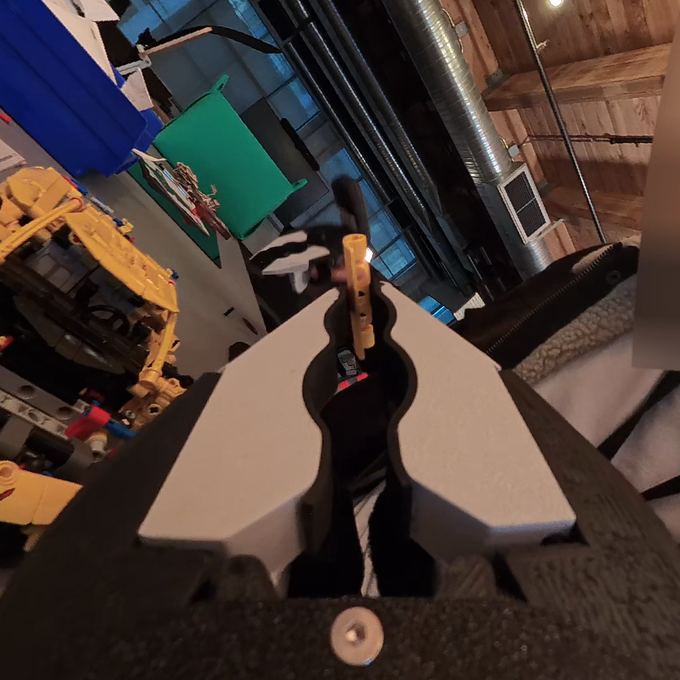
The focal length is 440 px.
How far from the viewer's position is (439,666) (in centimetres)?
4.8

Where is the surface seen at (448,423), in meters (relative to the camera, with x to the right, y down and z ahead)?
(0.021, 0.016, 0.082)

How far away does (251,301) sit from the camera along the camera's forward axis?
35.51 inches

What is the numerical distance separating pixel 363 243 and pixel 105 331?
14.9 centimetres

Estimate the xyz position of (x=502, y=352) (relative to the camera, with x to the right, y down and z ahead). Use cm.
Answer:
(13.6, 1.1, 35.4)

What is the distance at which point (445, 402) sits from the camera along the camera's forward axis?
86 mm

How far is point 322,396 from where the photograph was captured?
10.7 centimetres

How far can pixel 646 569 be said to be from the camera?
58mm

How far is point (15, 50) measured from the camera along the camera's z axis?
0.437 meters

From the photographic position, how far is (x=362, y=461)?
0.415m

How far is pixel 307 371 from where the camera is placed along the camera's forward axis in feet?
0.316

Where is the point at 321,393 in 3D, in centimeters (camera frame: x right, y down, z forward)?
(-0.3, 1.2, 9.7)

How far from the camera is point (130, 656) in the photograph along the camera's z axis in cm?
5.1
